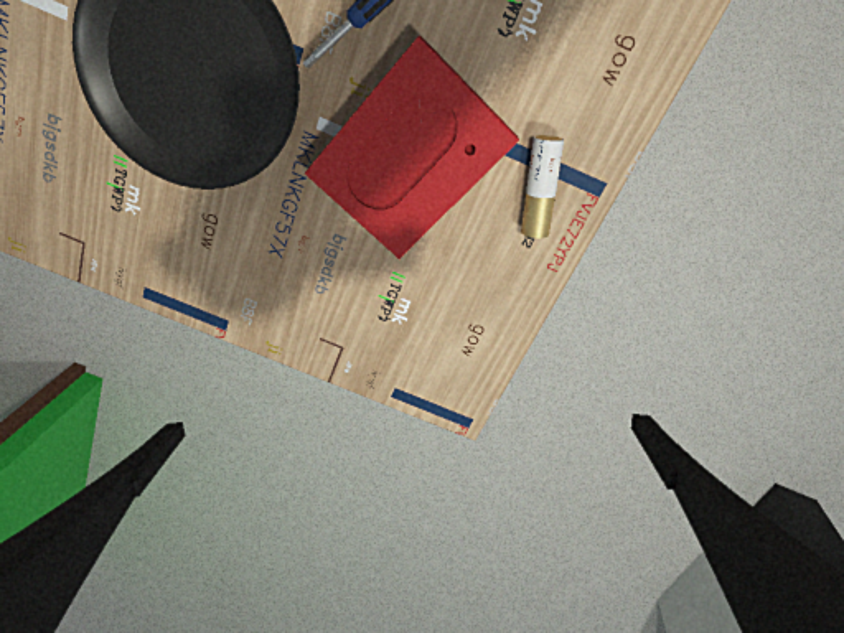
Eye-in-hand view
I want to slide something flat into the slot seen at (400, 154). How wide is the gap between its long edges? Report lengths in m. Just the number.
0.046
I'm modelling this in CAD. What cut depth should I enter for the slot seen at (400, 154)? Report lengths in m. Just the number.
0.004
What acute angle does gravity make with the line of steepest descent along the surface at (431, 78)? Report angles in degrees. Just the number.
90
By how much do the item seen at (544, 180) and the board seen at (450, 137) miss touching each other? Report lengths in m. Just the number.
0.010
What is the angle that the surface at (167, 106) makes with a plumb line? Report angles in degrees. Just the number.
90
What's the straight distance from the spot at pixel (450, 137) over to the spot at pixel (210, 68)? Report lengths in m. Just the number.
0.180
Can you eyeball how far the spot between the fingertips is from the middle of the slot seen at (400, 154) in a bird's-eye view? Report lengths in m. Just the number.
0.046
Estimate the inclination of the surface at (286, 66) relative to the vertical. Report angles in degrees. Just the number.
61
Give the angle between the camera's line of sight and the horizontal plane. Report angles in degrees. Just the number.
62
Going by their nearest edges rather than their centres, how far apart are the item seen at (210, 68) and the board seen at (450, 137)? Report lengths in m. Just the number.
0.022
